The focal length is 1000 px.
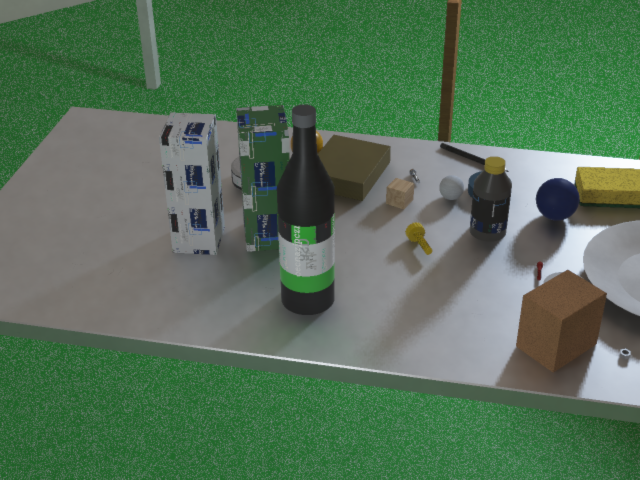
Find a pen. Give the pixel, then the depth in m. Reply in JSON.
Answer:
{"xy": [464, 154], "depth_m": 1.717}

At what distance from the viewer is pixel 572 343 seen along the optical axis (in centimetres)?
128.2

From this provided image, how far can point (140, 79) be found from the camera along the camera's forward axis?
3.762m

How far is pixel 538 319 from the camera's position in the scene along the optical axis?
127.0cm

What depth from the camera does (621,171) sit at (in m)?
1.622

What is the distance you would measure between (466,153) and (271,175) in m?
0.433

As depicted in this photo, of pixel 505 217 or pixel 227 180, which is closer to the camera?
pixel 505 217

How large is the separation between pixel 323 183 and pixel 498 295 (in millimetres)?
322

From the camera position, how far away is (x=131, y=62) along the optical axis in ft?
12.735

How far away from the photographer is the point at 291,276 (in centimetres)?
135.3

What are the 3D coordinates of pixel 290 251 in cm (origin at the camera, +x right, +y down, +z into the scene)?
(-3.9, 1.5, 132.9)

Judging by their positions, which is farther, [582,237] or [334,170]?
[334,170]

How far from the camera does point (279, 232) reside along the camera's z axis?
1334 mm

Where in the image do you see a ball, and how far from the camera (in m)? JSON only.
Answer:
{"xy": [557, 199], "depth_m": 1.522}

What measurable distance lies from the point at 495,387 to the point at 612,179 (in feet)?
1.654

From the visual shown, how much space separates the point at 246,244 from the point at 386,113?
83.06 inches

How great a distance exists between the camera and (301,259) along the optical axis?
1.329 metres

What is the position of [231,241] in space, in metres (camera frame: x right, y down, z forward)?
(-0.136, 0.002, 1.529)

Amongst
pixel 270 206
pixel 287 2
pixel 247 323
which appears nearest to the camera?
pixel 247 323
